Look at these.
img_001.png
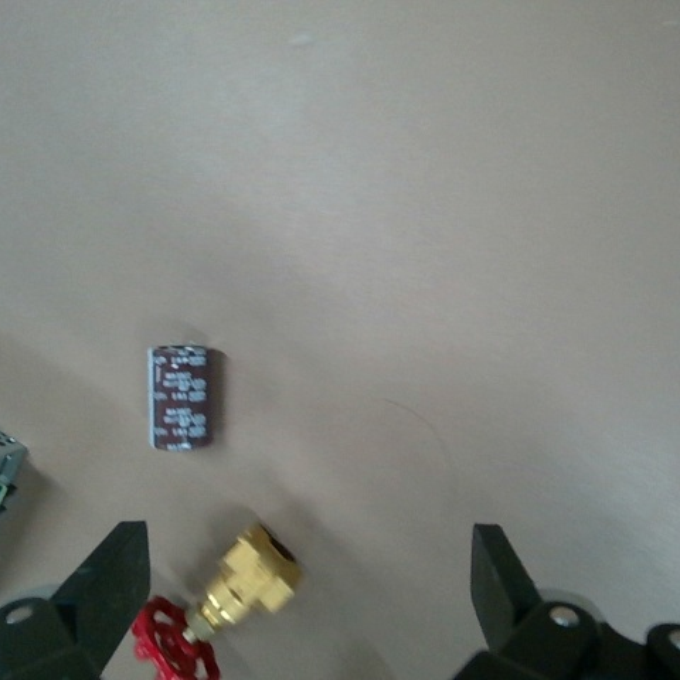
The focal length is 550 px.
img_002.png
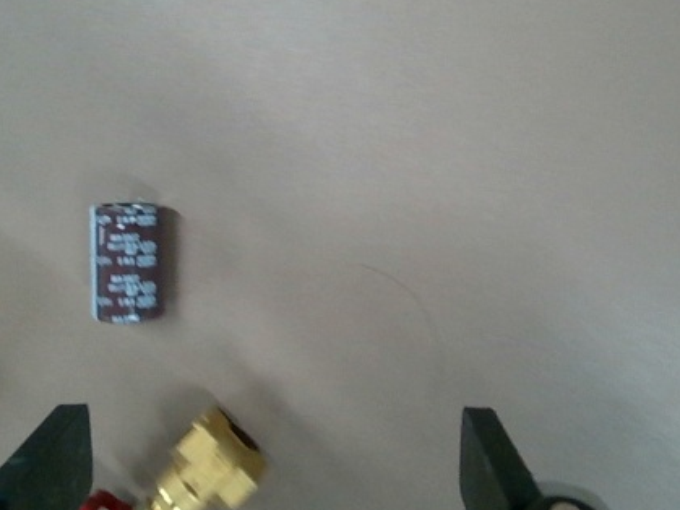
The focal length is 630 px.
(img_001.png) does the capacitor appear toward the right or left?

Left

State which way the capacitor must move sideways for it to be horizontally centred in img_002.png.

Right

